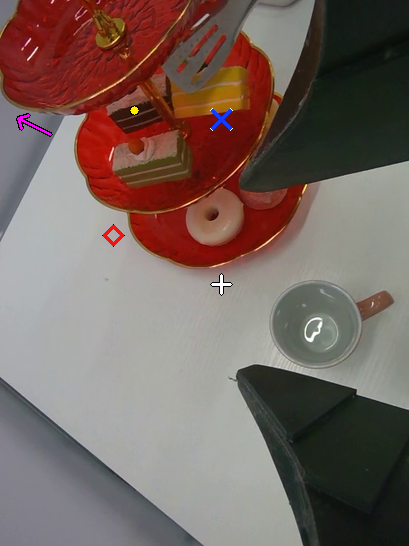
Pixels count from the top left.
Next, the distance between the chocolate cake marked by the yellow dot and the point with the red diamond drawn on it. 205 millimetres
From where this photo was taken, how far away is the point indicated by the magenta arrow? 548 millimetres
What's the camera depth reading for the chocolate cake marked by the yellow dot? 304 millimetres
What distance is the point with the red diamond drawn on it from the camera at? 472 millimetres
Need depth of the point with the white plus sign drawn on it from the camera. 394 millimetres
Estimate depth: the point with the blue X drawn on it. 304 millimetres
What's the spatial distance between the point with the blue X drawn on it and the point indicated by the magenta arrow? 425 millimetres
